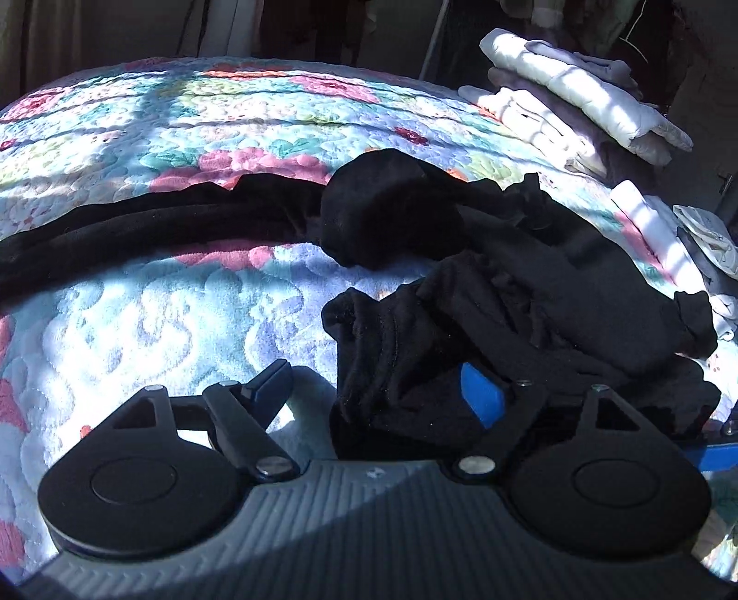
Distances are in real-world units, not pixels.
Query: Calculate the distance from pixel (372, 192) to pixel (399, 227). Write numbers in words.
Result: Twenty-eight millimetres.
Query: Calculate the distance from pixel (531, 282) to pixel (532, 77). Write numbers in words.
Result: Six hundred five millimetres.
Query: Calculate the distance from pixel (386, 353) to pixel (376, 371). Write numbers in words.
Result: Ten millimetres.
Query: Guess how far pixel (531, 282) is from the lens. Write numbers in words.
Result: Two hundred seven millimetres.
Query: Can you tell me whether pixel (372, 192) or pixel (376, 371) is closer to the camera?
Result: Pixel (376, 371).
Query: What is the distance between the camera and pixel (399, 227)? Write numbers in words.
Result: One hundred ninety-nine millimetres.
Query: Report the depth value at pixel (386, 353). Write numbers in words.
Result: One hundred fifty-three millimetres.
